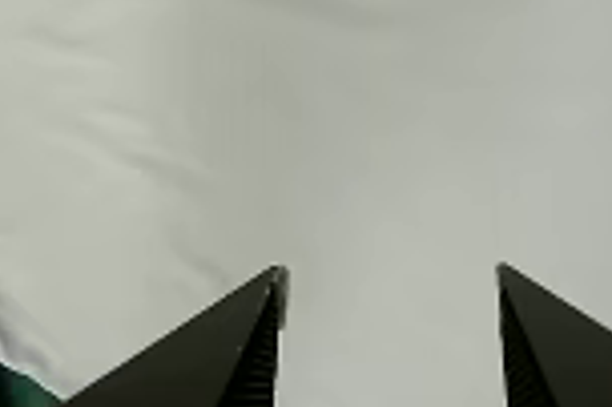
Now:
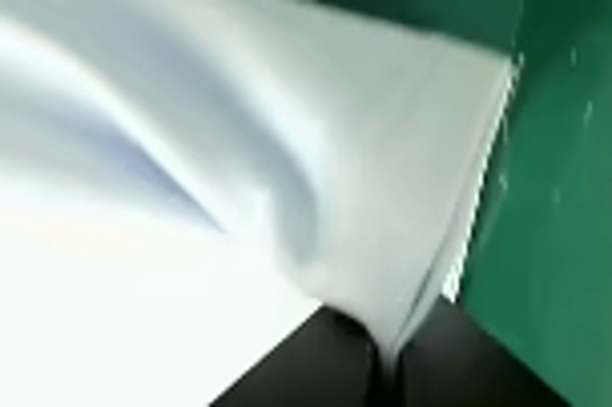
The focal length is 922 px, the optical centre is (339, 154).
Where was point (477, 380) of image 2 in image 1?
on the gripper
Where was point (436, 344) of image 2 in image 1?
on the gripper
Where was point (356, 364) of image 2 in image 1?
on the gripper
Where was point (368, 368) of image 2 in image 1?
on the gripper
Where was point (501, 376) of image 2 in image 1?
on the gripper
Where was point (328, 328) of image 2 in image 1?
on the gripper
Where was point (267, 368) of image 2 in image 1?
on the gripper
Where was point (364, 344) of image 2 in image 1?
on the gripper
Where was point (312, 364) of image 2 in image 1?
on the gripper
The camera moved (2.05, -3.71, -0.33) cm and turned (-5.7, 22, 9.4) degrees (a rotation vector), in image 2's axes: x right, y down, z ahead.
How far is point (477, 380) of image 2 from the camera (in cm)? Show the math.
In image 1: it moves with the camera, so can't triangulate
Depth ≈ 12.1 cm
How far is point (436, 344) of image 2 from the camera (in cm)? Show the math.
In image 1: it moves with the camera, so can't triangulate
Depth ≈ 13.3 cm
